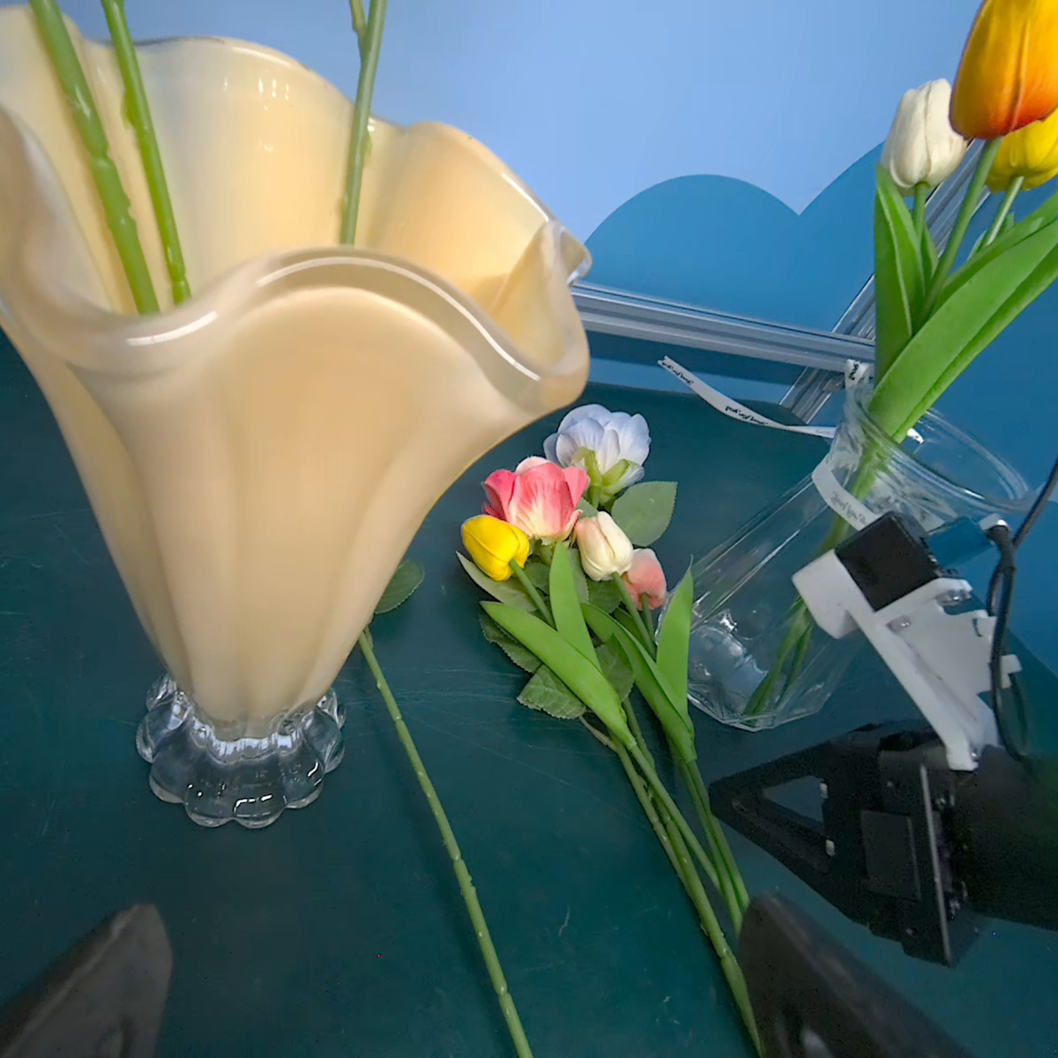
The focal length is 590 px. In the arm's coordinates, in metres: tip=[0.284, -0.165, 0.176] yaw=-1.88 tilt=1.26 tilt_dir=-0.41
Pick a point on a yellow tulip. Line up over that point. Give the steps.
Yellow tulip: at (1022, 46)
Where the gripper would land: (314, 1051)
Offset right in the image ≈ 0.147 m
Offset up in the image ≈ 0.208 m
Image right, in the arm's axes = (cos(yaw), sin(yaw)) = (cos(-1.88), sin(-1.88)) = (-0.304, -0.953)
Image up, in the arm's axes = (-sin(yaw), cos(yaw)) = (0.953, -0.304)
Move = offset right · image right + offset up · image up = 0.147 · (-0.304, -0.953) + 0.208 · (0.953, -0.304) = (0.154, -0.203) m
Goal = tip + move = (0.284, -0.165) + (0.154, -0.203) = (0.438, -0.368) m
Length of the move = √(0.154² + (-0.203)²) = 0.255 m
Lined up to begin with (within 0.02 m)? 0.255 ≥ 0.02, so no
